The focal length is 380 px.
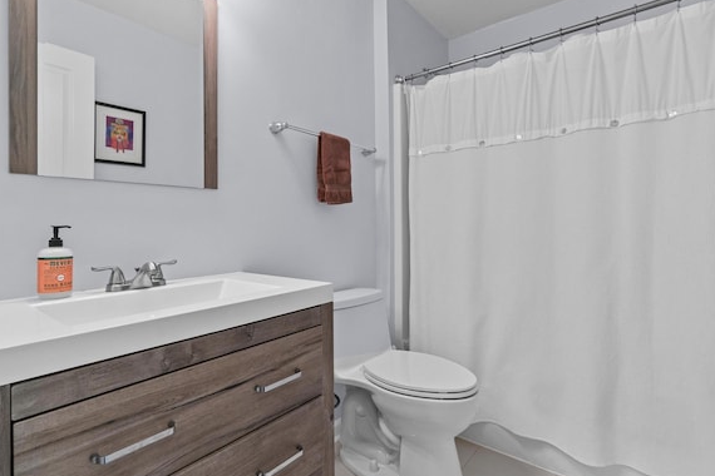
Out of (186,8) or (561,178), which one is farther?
(561,178)

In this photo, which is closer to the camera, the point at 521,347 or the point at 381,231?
the point at 521,347

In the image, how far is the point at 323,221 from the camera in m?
1.81

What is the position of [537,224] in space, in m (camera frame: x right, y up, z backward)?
(0.80, 0.06, -1.64)

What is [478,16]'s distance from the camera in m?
2.36

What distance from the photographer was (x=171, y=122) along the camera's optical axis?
1.29 metres

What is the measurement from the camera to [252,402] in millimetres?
897

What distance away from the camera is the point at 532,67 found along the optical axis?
165 cm

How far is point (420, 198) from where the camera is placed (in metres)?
2.00

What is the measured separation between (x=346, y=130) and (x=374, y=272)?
0.79 metres

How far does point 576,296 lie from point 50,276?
1.76 meters

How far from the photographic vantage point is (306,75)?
174cm

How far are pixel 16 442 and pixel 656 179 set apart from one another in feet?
6.17

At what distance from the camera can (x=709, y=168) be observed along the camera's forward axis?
1250mm

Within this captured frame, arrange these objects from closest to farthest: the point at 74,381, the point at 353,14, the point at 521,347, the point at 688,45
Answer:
the point at 74,381
the point at 688,45
the point at 521,347
the point at 353,14

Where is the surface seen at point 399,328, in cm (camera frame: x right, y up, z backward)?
(24, -51, -209)

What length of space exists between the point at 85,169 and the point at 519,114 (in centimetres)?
165

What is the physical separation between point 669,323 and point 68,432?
1758mm

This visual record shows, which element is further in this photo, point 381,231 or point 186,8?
point 381,231

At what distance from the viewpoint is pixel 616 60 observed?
144 centimetres

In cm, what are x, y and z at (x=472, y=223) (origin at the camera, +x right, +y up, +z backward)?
(56, 7, -182)

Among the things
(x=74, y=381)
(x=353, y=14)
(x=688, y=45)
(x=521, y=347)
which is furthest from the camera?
(x=353, y=14)

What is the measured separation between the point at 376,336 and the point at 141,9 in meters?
1.52
